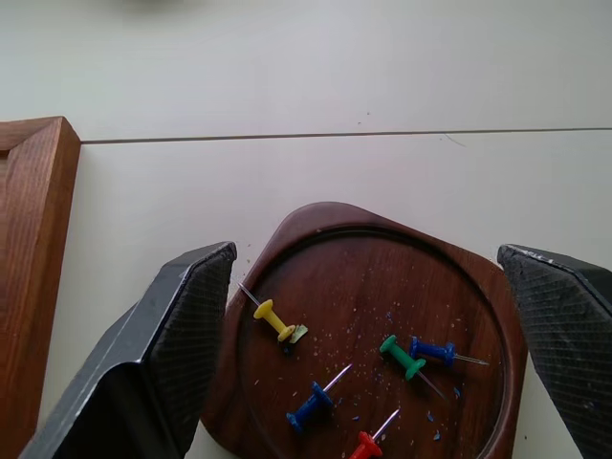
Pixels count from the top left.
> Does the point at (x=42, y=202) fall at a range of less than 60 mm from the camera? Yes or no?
no
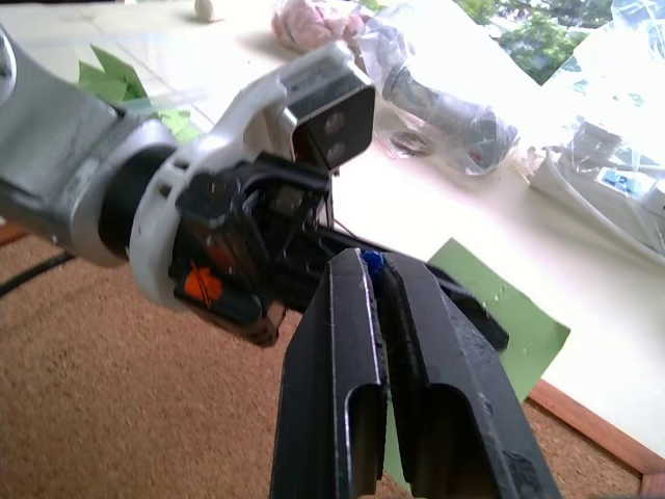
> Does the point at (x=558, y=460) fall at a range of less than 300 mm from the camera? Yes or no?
yes
